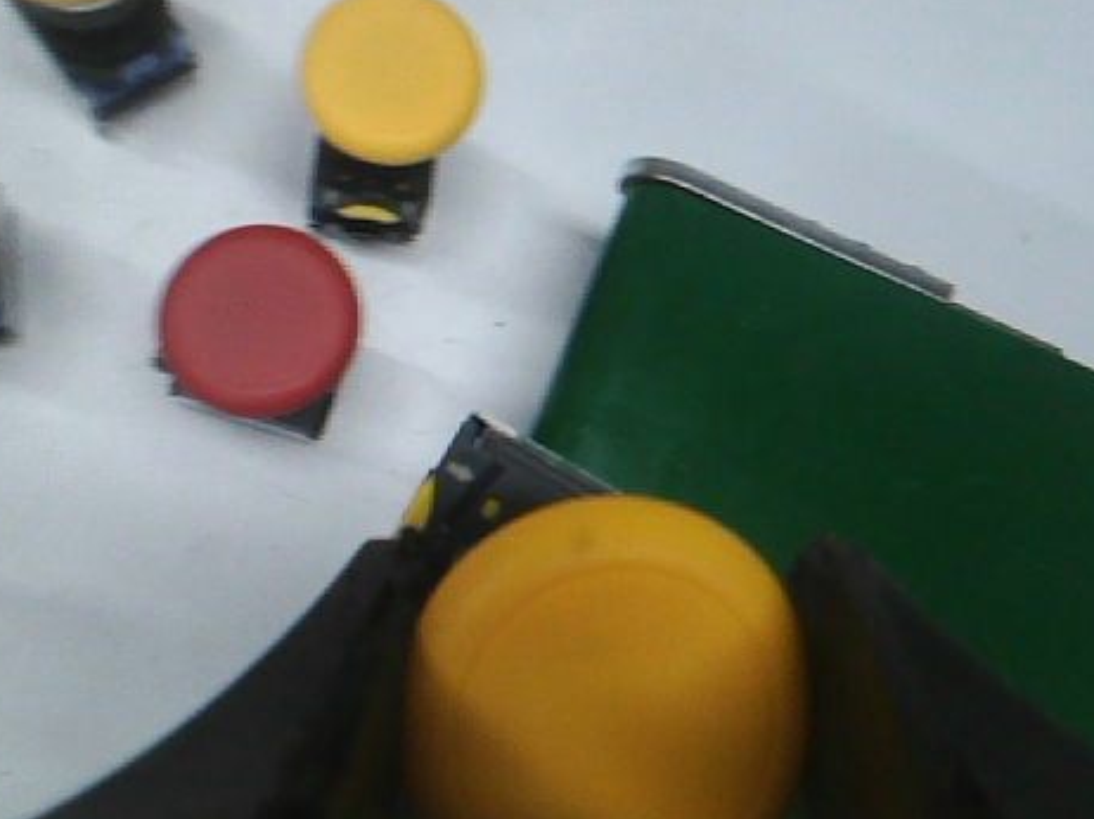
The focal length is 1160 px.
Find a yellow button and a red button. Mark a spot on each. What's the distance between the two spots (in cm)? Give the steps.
Yellow button: pixel (389, 55), depth ≈ 24.3 cm
Red button: pixel (259, 308), depth ≈ 22.8 cm
Offset across the image ≈ 5.8 cm
Depth offset = 24.3 - 22.8 = 1.5 cm
Total distance = sqrt(offset across the image^2 + depth offset^2) = sqrt(5.8^2 + 1.5^2) = 6.0 cm
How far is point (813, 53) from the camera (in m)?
0.35
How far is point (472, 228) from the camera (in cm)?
31.9
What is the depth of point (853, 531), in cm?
25.7
